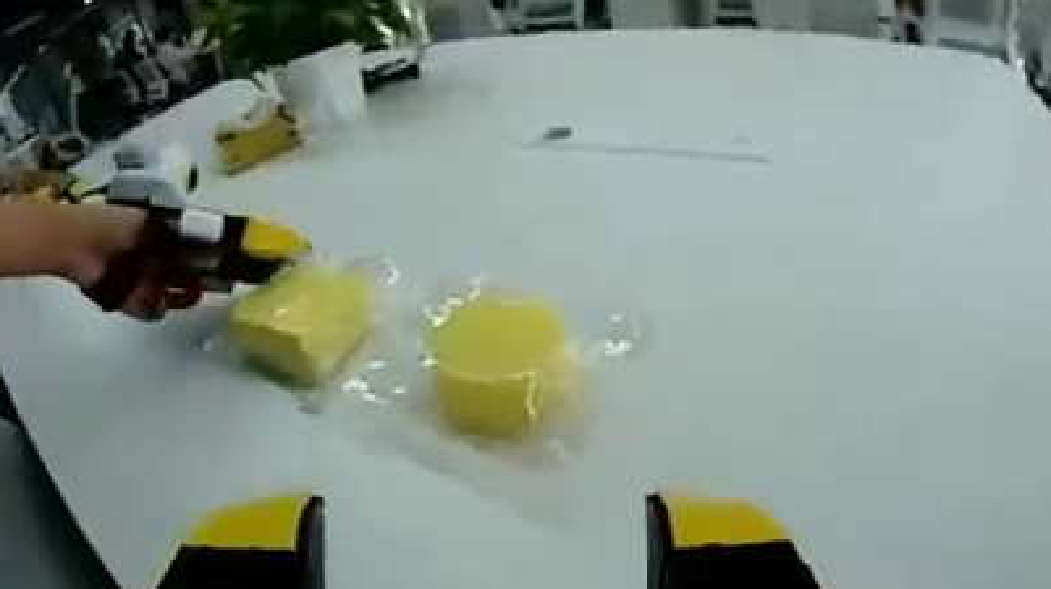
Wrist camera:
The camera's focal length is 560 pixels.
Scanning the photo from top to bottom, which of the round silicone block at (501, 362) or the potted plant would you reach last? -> the round silicone block
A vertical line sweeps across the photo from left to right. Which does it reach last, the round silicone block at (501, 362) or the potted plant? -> the round silicone block
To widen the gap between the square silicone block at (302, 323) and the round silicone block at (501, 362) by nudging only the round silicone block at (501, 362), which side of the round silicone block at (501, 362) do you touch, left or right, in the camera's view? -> left
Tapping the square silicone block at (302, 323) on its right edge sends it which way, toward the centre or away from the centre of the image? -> away from the centre
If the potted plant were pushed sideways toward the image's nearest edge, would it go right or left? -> left
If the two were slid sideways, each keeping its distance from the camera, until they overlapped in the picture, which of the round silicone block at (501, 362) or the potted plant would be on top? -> the round silicone block
